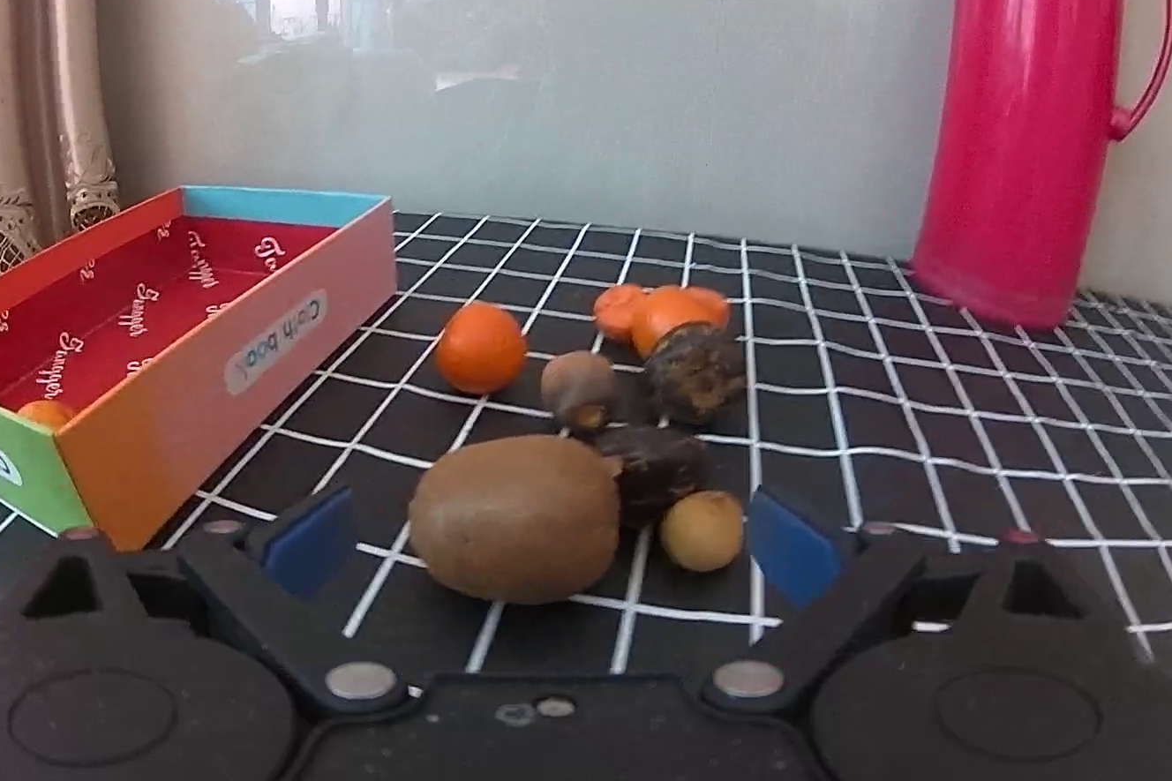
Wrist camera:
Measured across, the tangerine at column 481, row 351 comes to 3.7 cm.
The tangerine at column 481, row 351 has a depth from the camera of 27.4 cm.
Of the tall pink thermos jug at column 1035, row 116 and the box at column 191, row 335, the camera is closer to the box.
